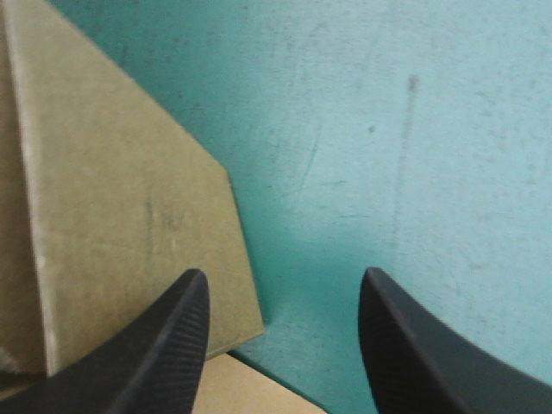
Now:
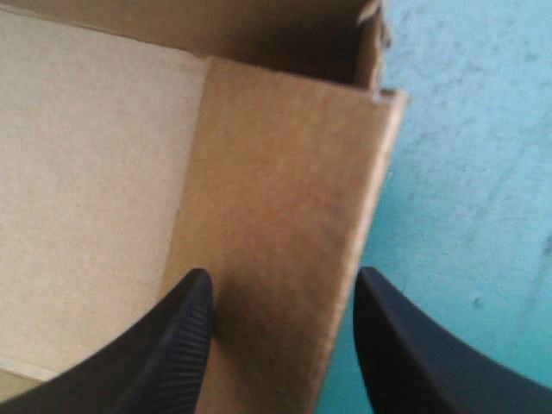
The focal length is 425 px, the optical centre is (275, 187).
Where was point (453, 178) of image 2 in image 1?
[345, 48]
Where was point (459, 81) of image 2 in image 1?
out of view
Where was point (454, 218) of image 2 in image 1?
[349, 74]
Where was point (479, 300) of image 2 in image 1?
[373, 129]
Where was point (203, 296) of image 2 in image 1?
on the gripper
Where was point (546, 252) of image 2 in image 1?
[412, 89]
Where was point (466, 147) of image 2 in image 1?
[350, 27]
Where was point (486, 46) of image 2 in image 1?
out of view
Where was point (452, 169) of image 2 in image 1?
[344, 42]
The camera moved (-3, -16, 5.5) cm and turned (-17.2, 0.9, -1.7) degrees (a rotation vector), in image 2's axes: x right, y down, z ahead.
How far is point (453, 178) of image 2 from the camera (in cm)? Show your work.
Same point in image 1: (345, 48)
Lens distortion: small
Corrected for the turn = (345, 48) rotated by (17.2, -0.9, 1.7) degrees = (356, -111)
Shift in y = -111 - 178 = -289 px
Pixels from centre = -111 - 187 = -298 px
Depth = (focal length * move down - pixels from centre * move ahead) / shift = (425 * (-16) - (-298) * 5.5) / (-289) = (-6800 - (-1639)) / (-289) = -5161 / (-289) = 17.9 cm
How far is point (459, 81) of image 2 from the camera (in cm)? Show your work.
Same point in image 1: out of view, so can't triangulate
Depth: about 17.2 cm
